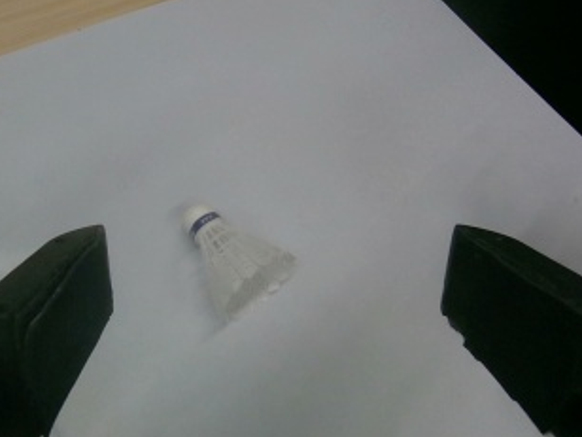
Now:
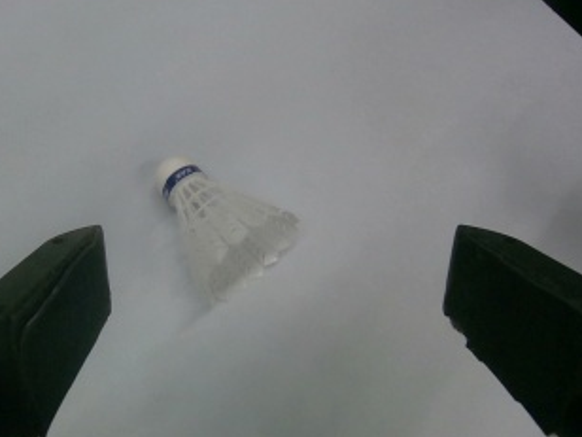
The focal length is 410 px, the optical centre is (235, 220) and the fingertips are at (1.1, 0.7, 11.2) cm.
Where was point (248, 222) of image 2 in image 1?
[257, 261]
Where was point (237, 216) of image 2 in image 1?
[249, 256]
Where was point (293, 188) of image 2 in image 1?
[293, 229]
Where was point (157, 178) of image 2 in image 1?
[185, 222]
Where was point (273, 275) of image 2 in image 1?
[275, 298]
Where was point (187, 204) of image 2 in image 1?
[209, 243]
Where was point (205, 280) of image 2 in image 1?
[222, 304]
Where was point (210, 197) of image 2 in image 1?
[228, 239]
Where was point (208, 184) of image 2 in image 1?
[226, 228]
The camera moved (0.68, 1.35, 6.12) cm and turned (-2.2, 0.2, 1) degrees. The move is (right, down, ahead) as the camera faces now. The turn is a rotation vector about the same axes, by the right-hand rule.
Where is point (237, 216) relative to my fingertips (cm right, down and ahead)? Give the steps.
Match in image 1: (249, 256)
Lens distortion: small
Without the rotation = (249, 256) rotated by (2.2, -0.2, -1) degrees = (248, 240)
Disparity in y = 240 - 216 = 24 px
Pixels from centre = 240 - 220 = 20 px
Depth = (focal length × move down - pixels from centre × move ahead) / disparity = (410 × 1.35 - 20 × 6.12) / 24 = (553.5 - 122.4) / 24 = 431.1 / 24 = 18.0 cm
Right of the camera = (x - centre x) × depth / focal length = (237 - 235) × 18.0 / 410 = 0.1 cm
Down from the camera = (y - centre y) × depth / focal length = (216 - 220) × 18.0 / 410 = -0.2 cm
Offset = (right, down, depth) - fingertips = (0.1, -0.2, 18.0) - (1.1, 0.7, 11.2) = (-1.0, -0.9, 6.8) cm
If I closed now, would that point be between the fingertips? no
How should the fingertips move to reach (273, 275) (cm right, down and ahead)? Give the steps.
Match in image 1: (275, 298)
Lens distortion: small
Without the rotation = (275, 298) rotated by (2.2, -0.2, -1) degrees = (275, 281)
Disparity in y = 281 - 275 = 6 px, too small to triangulate
Depth ≈ 23.9 cm
Right of the camera = (x - centre x) × depth / focal length = (273 - 235) × 23.9 / 410 = 2.2 cm
Down from the camera = (y - centre y) × depth / focal length = (275 - 220) × 23.9 / 410 = 3.2 cm
Offset = (right, down, depth) - fingertips = (2.2, 3.2, 23.9) - (1.1, 0.7, 11.2) = (1.1, 2.5, 12.7) cm
If I closed now, would that point be between the fingertips? no
